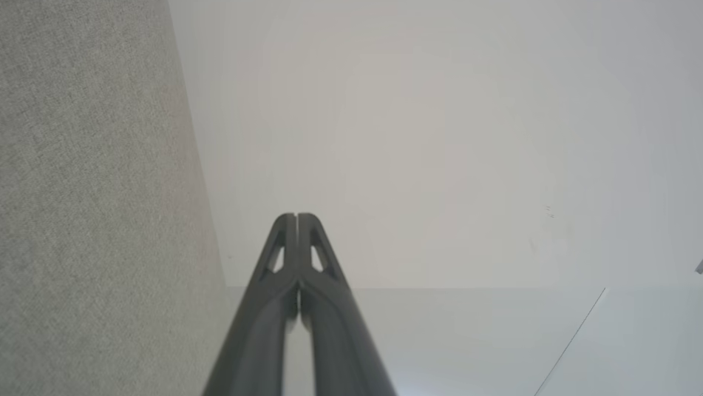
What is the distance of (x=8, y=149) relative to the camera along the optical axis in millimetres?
136

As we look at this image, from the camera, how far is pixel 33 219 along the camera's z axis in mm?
152

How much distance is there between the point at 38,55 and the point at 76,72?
0.093ft

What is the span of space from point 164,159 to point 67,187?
11.9 centimetres

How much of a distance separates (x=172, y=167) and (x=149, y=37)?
111 millimetres

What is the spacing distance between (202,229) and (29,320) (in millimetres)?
264

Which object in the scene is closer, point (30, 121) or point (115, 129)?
point (30, 121)

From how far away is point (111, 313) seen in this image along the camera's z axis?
0.217 meters

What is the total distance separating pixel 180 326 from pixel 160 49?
248 mm

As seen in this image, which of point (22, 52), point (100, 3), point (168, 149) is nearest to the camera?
point (22, 52)

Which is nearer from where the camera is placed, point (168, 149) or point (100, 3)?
point (100, 3)

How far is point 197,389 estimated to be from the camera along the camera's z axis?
371mm

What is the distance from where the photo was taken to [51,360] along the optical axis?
16.9 cm

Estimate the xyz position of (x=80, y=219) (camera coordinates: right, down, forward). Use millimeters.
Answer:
(-149, 13, 184)

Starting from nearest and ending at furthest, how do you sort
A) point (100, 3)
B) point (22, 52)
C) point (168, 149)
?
point (22, 52) < point (100, 3) < point (168, 149)

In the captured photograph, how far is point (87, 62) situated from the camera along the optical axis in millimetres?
185

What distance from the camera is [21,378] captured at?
0.151 metres

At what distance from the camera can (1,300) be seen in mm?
139

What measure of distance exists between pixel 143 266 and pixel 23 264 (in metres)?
0.108

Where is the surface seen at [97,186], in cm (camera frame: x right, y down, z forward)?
(-15.0, -0.6, 19.8)

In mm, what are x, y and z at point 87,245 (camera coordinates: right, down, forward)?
(-149, 28, 192)

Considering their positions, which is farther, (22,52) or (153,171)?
(153,171)

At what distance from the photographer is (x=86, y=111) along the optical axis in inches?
7.33
